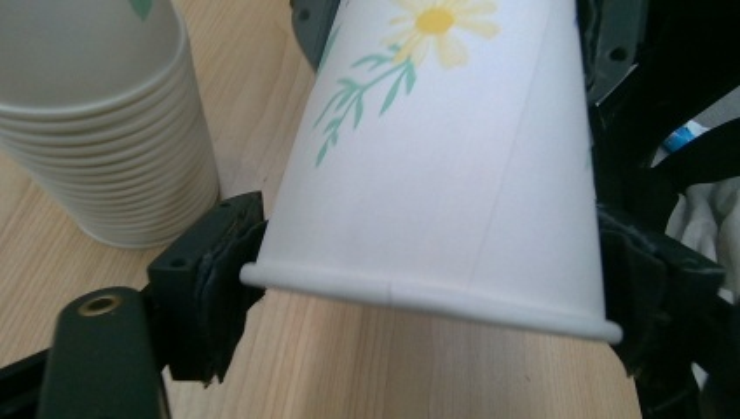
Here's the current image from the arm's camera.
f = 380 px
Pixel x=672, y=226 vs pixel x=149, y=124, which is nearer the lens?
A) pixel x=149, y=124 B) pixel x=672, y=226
A) pixel x=149, y=124

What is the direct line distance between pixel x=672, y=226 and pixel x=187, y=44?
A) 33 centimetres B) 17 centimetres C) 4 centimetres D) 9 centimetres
A) 33 centimetres

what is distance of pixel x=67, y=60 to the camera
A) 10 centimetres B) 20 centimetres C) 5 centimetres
A) 10 centimetres

